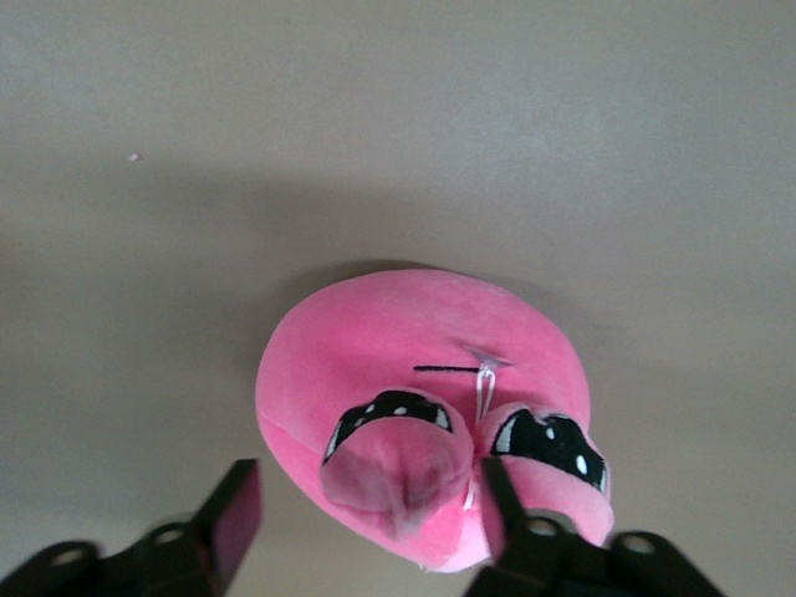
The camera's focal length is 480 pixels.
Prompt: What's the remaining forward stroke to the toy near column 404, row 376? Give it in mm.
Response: 44mm

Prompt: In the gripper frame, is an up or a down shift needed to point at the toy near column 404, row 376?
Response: Up

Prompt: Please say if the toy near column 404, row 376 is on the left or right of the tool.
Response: Right

